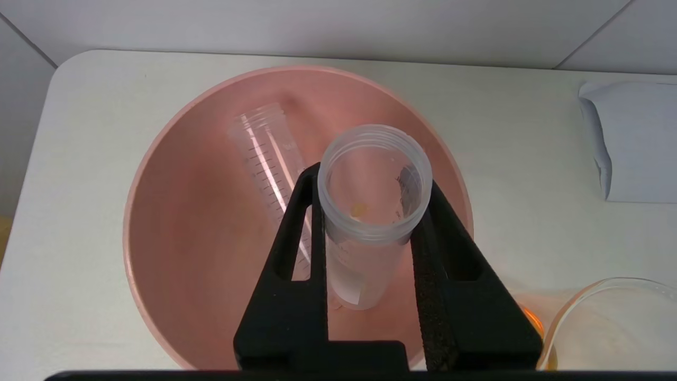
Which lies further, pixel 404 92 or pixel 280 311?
pixel 404 92

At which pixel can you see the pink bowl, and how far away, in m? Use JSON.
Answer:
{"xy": [174, 222], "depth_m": 0.166}

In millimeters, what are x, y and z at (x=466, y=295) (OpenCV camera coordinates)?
(28, 23, 73)

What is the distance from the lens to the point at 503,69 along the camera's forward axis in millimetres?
278

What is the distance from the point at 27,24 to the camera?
21.7 centimetres

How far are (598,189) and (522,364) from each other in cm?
25.1

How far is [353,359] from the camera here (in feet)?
0.20

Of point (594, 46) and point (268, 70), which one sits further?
point (594, 46)

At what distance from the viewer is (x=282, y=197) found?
0.595ft

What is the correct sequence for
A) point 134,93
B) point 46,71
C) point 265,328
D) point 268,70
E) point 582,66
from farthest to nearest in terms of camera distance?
point 582,66
point 46,71
point 134,93
point 268,70
point 265,328

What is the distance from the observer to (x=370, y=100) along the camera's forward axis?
178mm

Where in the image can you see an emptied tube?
[370, 211]

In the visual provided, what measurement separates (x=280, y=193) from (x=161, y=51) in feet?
0.52

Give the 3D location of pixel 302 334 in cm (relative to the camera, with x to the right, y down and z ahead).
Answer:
(-0.6, 2.9, 6.7)

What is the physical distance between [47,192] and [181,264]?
0.12 metres

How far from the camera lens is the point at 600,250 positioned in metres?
0.24

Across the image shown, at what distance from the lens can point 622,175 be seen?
0.833 feet

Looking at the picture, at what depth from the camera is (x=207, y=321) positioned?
15.4 cm

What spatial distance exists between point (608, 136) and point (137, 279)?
1.048ft
